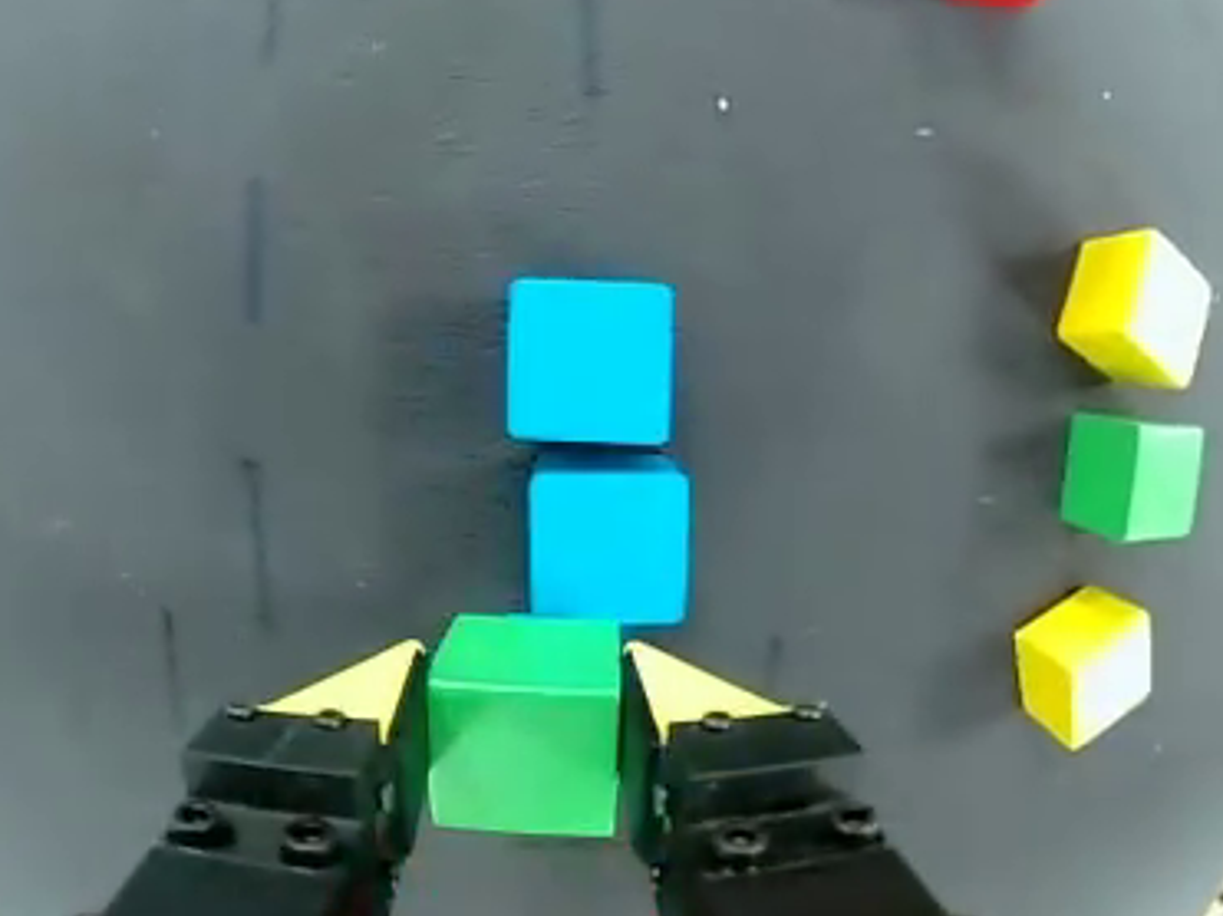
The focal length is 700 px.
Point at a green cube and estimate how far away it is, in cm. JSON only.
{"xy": [525, 739], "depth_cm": 9.9}
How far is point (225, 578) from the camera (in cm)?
16.8
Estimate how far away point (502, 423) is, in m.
0.159
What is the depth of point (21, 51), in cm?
16.7
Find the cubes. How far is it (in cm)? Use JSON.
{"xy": [591, 367], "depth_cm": 12.7}
